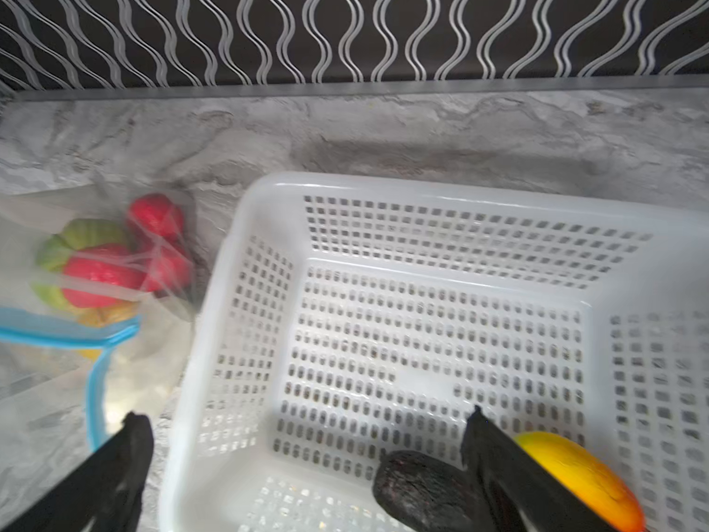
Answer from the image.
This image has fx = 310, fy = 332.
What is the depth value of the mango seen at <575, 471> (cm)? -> 24.9
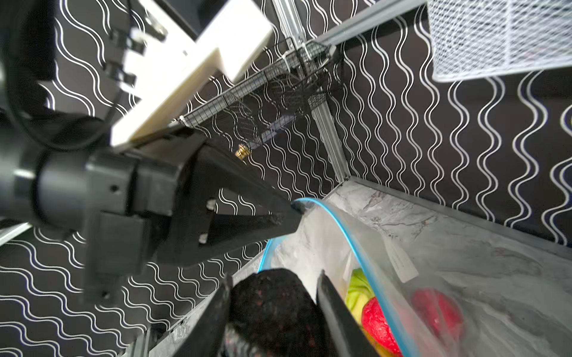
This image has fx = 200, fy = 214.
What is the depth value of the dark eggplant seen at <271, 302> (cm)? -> 8.1
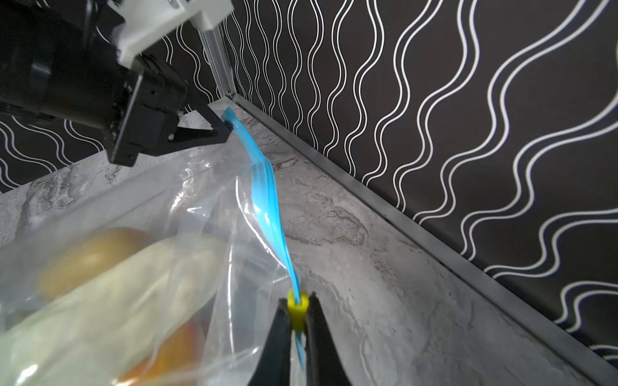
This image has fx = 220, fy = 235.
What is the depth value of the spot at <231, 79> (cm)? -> 50.8
